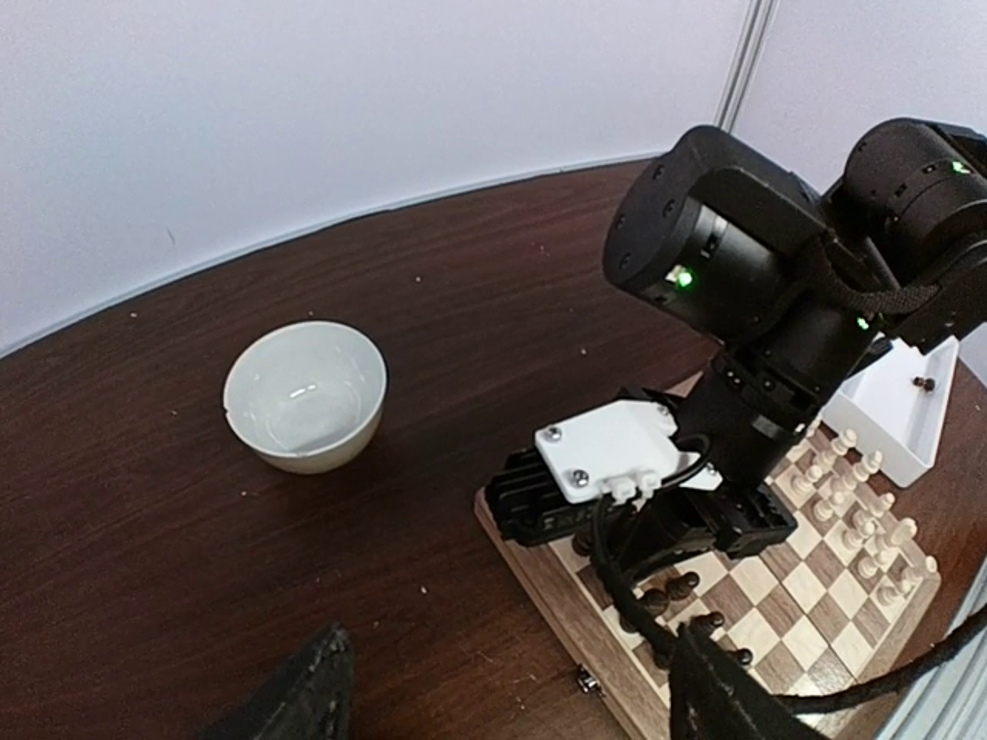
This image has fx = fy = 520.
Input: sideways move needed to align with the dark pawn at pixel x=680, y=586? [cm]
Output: 10.7 cm to the right to line up with the dark pawn at pixel x=680, y=586.
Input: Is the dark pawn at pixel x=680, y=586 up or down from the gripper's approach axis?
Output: In the gripper's frame, the vertical direction toward the dark pawn at pixel x=680, y=586 is down.
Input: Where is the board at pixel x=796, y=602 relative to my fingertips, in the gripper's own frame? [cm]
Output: Using the gripper's own axes, the move from the fingertips to the board at pixel x=796, y=602 is 19.9 cm to the right, 17.6 cm down and 15.3 cm forward.
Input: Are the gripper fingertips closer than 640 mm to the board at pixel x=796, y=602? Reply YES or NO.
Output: YES
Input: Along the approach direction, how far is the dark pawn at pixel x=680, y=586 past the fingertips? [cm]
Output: 15.9 cm in the pointing direction.
